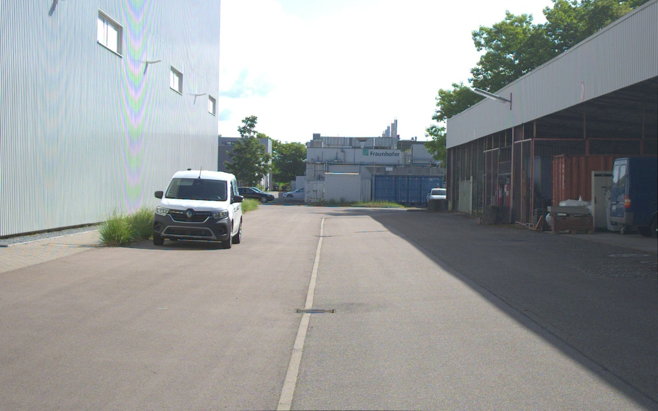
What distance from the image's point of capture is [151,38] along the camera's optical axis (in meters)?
43.6

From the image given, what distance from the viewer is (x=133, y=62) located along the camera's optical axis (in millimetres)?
39712

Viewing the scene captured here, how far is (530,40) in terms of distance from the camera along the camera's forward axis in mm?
78926

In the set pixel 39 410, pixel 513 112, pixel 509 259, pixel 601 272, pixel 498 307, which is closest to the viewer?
pixel 39 410

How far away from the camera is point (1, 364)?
31.5 ft

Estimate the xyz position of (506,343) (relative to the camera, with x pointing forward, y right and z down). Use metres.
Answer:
(11.48, 1.75, 1.38)

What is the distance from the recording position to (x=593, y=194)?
4021cm

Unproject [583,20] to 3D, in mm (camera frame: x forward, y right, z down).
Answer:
(78798, 17212, -12061)

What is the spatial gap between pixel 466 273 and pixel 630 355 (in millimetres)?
9848

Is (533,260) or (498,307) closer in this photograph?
(498,307)

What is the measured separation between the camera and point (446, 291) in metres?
17.2

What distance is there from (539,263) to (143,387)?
1514 centimetres

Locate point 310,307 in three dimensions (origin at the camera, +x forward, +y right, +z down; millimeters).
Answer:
(15648, -221, 1399)

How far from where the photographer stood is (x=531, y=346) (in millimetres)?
11186

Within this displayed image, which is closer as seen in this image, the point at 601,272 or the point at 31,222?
the point at 601,272

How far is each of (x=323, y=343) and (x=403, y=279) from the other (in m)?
7.77

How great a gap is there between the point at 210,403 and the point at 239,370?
5.26ft

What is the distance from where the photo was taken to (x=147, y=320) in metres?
13.1

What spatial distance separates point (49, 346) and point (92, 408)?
2895mm

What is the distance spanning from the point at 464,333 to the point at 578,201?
27725 millimetres

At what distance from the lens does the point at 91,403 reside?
8067 mm

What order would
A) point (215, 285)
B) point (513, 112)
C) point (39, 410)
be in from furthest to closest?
point (513, 112) → point (215, 285) → point (39, 410)

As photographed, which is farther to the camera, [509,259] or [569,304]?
[509,259]
